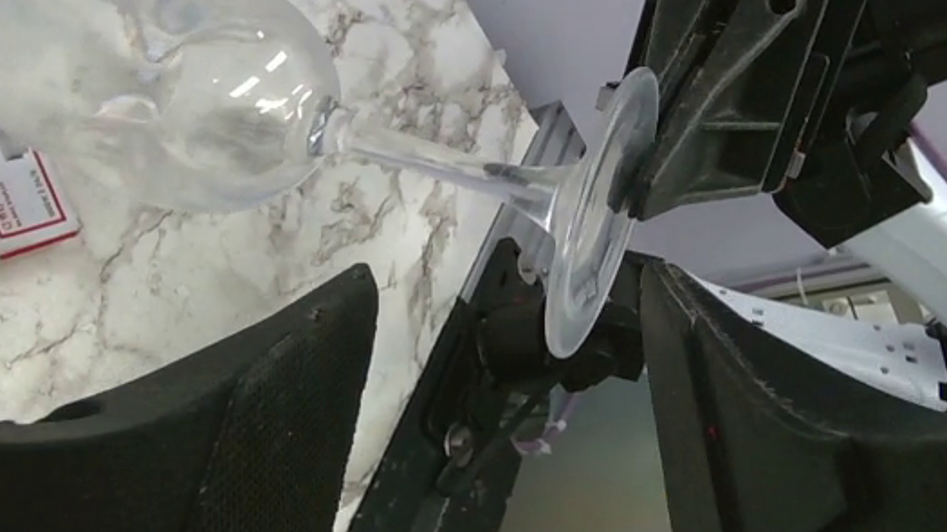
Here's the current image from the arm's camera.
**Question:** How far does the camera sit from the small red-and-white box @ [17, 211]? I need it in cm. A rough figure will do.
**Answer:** 28 cm

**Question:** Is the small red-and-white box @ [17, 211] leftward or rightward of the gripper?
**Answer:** left

